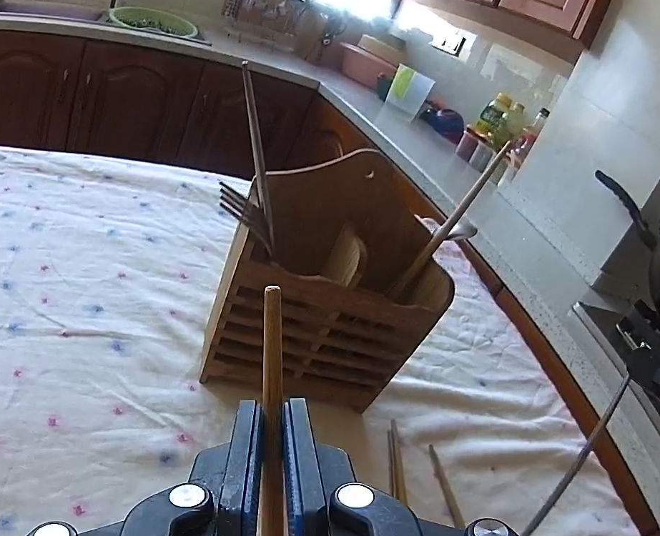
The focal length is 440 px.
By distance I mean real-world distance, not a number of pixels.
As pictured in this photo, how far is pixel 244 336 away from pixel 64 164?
34.6cm

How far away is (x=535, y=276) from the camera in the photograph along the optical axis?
68.3 centimetres

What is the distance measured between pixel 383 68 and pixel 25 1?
1.391 meters

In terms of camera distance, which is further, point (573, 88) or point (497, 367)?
point (573, 88)

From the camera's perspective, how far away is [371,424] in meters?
0.350

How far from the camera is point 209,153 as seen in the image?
52.37 inches

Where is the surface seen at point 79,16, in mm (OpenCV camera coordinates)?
(-791, -871, 1126)

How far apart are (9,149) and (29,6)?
1220mm

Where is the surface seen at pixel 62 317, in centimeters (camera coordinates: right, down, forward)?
(-20.3, 3.6, 29.1)

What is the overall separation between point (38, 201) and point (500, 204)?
0.915 metres

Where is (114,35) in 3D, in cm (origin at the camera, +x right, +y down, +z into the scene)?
(-56.2, -65.8, 99.0)

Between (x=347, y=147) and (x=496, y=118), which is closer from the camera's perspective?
(x=347, y=147)

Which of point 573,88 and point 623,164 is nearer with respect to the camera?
point 623,164

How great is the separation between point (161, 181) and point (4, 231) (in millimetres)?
208

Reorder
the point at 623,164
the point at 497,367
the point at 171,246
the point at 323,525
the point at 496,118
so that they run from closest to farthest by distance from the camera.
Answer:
the point at 323,525 < the point at 171,246 < the point at 497,367 < the point at 623,164 < the point at 496,118

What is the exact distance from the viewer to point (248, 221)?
237 mm

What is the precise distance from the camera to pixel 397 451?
0.335 meters

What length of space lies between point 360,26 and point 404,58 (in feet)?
0.813

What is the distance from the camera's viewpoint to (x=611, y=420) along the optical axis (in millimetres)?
465

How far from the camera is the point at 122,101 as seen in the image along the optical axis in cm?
111.8

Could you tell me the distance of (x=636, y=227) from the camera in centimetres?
70.9

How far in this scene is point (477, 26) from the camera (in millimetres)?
1465

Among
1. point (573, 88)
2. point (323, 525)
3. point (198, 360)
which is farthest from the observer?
point (573, 88)
